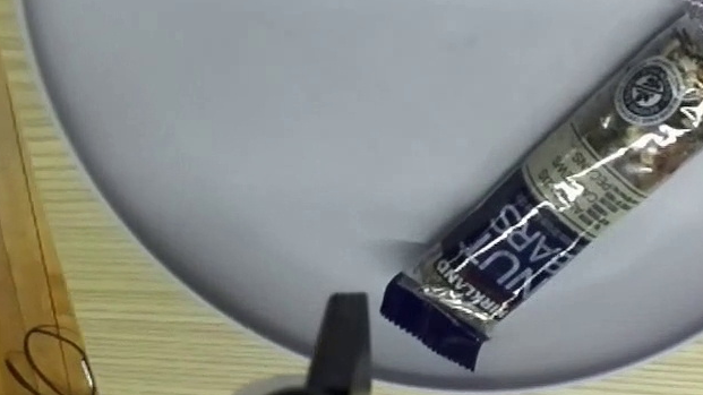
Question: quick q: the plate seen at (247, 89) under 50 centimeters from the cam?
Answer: Yes.

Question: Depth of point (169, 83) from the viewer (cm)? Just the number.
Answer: 28.4

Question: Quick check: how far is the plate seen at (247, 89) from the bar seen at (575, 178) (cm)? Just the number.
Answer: 11.1

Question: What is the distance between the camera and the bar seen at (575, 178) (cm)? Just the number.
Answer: 24.6

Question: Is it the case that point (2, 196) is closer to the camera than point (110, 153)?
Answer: No.

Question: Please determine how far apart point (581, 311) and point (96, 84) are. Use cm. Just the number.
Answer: 18.3

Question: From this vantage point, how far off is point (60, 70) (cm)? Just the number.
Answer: 28.4

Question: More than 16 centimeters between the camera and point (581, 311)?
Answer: Yes.

